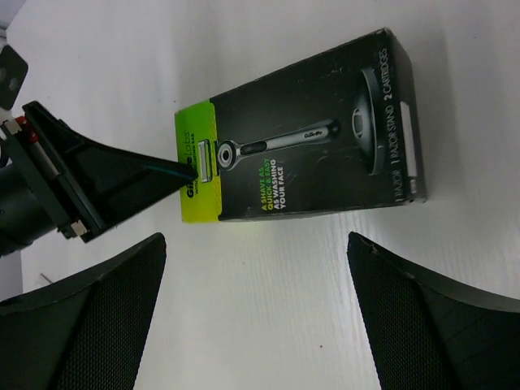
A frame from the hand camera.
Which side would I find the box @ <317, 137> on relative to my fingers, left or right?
right
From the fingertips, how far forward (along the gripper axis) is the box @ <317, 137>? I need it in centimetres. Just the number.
7.0
